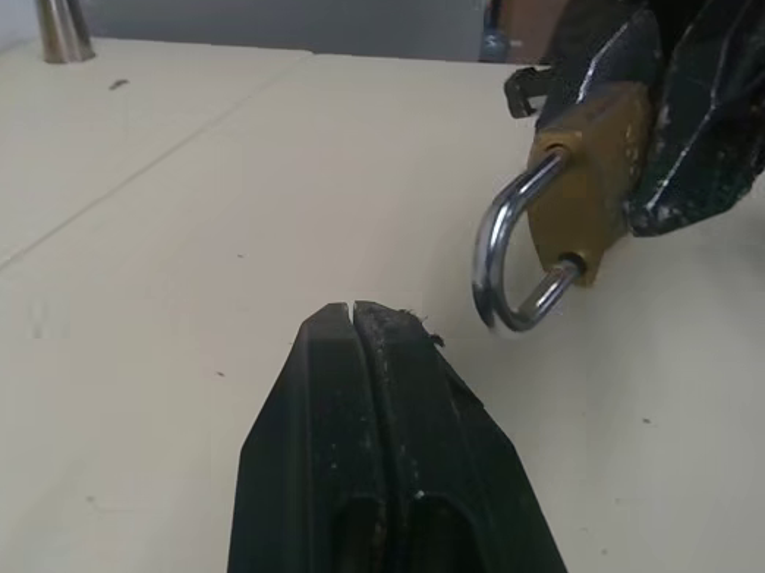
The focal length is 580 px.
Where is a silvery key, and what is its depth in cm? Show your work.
Location: (65, 37)
Opposite edges: (40, 25), (82, 18)
Size in the image = √((82 − 40)² + (25 − 18)²) = 43 px
Real size ≈ 4.5 cm
Distance from the camera = focal length × real size ÷ size in the image = 580 × 4.5 ÷ 43 = 60.7 cm
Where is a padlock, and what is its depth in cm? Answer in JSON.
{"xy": [586, 157], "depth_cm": 9.0}
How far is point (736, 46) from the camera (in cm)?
9.6
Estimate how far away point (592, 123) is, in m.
0.09
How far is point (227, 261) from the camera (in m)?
0.29
